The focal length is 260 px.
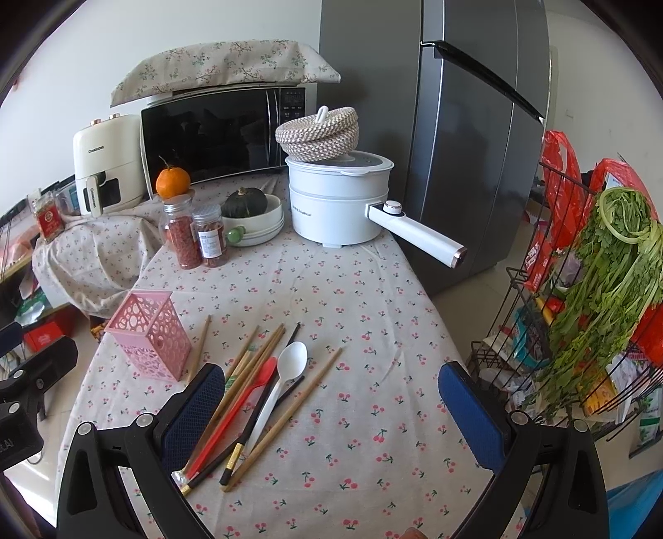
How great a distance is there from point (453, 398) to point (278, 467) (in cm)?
21.6

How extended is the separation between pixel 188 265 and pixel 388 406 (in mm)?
455

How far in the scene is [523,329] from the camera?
305 mm

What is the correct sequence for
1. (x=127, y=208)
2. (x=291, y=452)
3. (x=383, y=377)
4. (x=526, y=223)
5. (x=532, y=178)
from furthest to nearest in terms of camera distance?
(x=526, y=223), (x=532, y=178), (x=127, y=208), (x=383, y=377), (x=291, y=452)

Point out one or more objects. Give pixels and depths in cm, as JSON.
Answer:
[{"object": "red spoon", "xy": [264, 372], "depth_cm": 30.0}, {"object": "white spoon", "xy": [284, 379], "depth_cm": 29.5}, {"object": "pink perforated utensil holder", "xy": [149, 333], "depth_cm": 22.5}]

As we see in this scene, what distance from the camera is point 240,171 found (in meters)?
0.617

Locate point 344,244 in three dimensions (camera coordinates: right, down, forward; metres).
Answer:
(0.023, -0.102, 0.539)

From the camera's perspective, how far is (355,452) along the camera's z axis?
233 mm

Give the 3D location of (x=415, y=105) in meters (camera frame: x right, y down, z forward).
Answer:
(0.197, -0.446, 0.470)

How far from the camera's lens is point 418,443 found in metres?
0.235

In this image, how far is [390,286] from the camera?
1.508 feet

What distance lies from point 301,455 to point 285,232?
0.487m

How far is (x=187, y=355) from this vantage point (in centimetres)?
31.8

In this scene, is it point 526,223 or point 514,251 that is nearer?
point 514,251

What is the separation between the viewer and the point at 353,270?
49.2 centimetres

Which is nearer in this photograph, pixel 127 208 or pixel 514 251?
pixel 127 208

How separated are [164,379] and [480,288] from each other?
110.3cm

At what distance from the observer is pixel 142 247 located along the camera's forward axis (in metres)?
0.563
